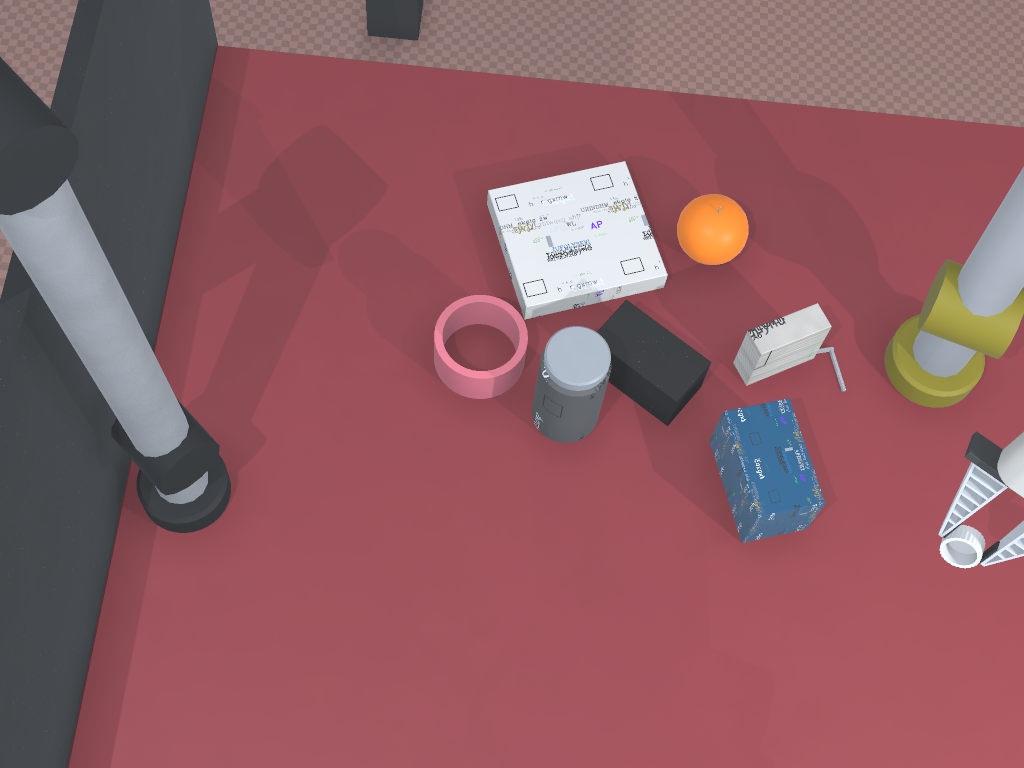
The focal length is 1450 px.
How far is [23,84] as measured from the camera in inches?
31.87

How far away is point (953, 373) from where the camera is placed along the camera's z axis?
1.439m

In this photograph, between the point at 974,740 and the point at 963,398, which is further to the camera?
the point at 963,398

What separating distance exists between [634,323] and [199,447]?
1.452 feet

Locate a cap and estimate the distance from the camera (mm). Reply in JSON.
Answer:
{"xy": [963, 547], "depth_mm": 1045}

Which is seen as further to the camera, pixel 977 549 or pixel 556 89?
pixel 556 89

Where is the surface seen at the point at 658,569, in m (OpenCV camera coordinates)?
(0.140, 0.177, 1.378)

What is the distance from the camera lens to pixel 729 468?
4.549 ft

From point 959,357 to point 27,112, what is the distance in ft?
3.075

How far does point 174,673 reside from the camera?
4.300 feet

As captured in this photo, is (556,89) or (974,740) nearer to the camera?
(974,740)

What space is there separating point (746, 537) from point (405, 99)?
1.996ft

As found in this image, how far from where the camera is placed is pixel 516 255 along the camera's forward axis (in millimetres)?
1481

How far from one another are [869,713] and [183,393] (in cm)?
72.3

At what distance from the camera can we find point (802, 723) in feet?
4.345

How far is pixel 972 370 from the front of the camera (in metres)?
1.448

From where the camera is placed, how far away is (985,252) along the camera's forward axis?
4.219 ft

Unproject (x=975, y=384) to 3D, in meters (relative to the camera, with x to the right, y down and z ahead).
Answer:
(0.463, 0.001, 1.446)
